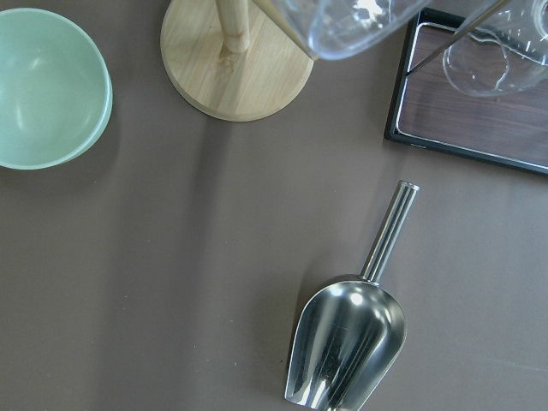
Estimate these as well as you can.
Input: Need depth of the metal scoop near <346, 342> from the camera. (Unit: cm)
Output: 37.3 cm
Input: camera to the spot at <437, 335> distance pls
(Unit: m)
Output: 0.401 m
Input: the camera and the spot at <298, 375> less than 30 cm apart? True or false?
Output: false
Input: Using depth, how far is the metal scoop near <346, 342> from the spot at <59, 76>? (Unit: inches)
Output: 14.5 in
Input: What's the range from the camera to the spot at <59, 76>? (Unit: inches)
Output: 14.6 in
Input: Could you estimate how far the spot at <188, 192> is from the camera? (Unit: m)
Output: 0.389 m
